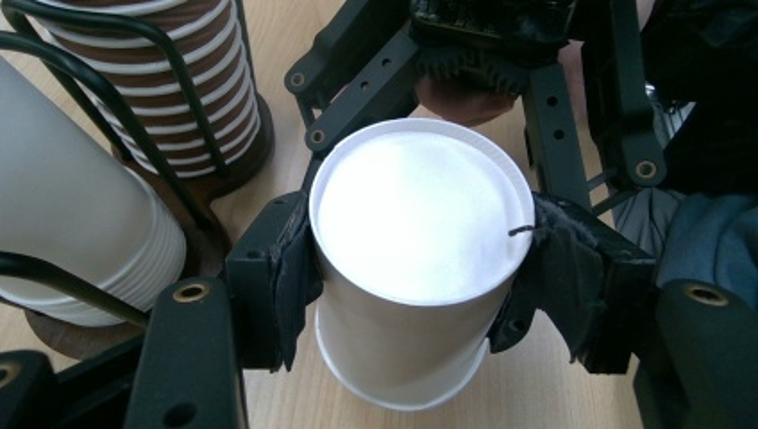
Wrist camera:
The white paper cup located at (422, 195) measures 4.8 cm across.
